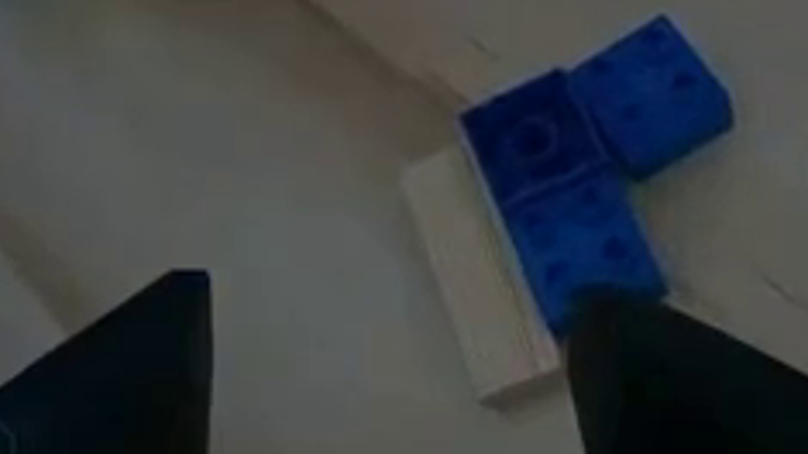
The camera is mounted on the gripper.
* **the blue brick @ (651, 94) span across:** 3.3 centimeters
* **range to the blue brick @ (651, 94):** 30.2 centimeters
